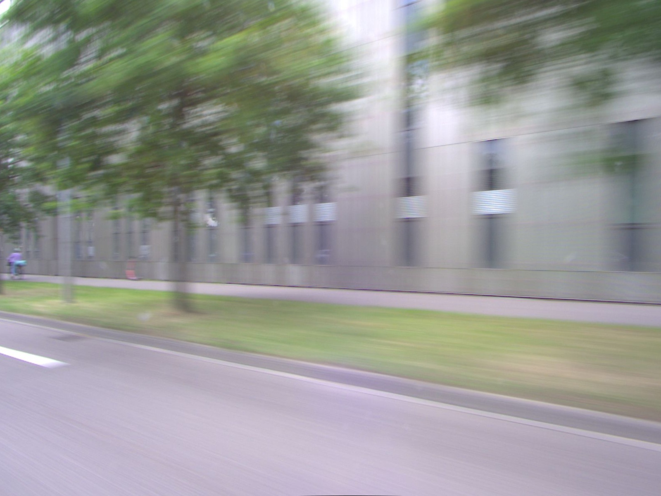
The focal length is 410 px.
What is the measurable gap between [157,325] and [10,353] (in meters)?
2.15

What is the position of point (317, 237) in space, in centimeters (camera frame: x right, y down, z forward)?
(-47, -39, 1536)

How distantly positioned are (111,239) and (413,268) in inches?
722

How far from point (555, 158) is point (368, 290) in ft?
22.8

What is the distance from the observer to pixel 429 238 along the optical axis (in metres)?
12.9

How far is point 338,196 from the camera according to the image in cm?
1490

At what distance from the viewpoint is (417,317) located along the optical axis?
340 inches

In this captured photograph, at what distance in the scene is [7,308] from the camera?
10836 mm

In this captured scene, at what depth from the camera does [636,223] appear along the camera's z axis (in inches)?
395

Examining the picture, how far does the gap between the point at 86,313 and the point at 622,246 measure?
1300 centimetres

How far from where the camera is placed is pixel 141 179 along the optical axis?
37.6ft

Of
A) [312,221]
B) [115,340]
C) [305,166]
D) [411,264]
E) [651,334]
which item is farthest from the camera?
[312,221]

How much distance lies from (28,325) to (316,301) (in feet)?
22.2

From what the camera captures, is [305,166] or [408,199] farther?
[408,199]

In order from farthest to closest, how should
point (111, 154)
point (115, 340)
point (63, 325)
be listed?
point (111, 154)
point (63, 325)
point (115, 340)

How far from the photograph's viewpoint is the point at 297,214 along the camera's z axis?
16.2 metres

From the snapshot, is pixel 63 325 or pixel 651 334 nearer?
pixel 651 334

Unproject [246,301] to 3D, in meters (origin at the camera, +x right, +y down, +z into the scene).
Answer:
(-2.41, 1.48, 11.74)

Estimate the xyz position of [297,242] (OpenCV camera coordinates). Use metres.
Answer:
(-1.28, -0.19, 15.95)

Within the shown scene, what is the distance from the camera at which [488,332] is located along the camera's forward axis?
707 centimetres

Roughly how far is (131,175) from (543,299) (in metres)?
11.7

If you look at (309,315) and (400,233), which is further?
(400,233)

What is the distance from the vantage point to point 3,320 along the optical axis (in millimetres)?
10067
